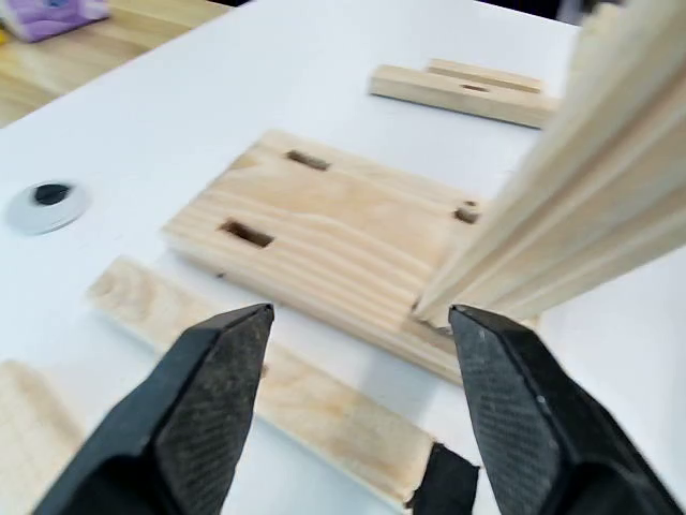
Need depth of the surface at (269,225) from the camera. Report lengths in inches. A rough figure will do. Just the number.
8
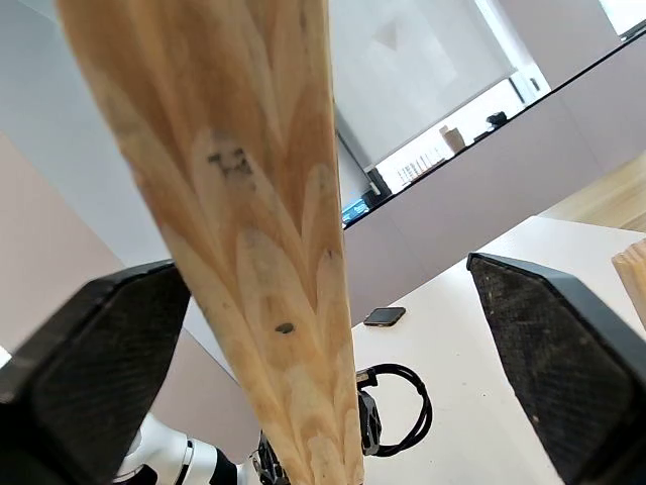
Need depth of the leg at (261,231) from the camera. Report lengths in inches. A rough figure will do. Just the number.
2
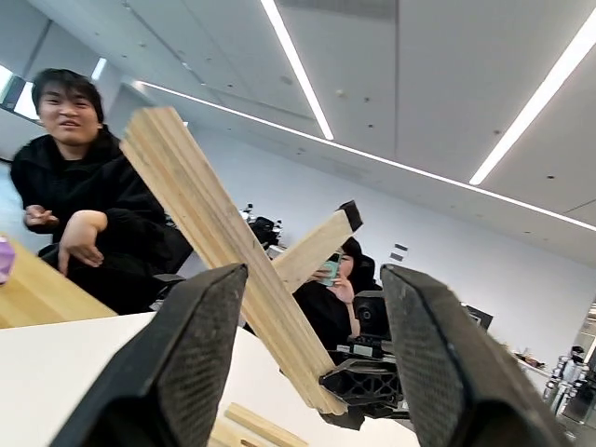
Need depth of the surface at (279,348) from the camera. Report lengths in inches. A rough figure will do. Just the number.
7
